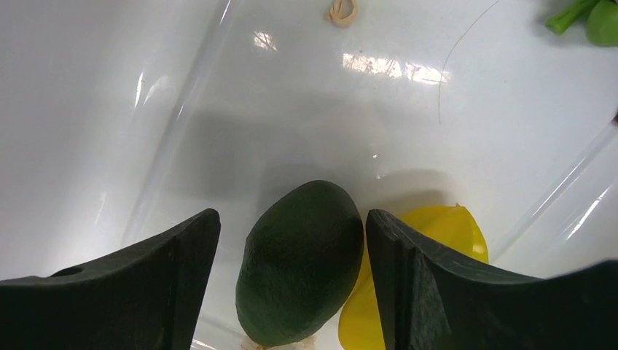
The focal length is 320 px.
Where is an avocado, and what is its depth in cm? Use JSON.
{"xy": [305, 240], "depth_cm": 13.2}
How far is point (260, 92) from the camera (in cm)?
15.7
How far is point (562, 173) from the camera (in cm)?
17.1
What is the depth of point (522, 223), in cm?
18.3
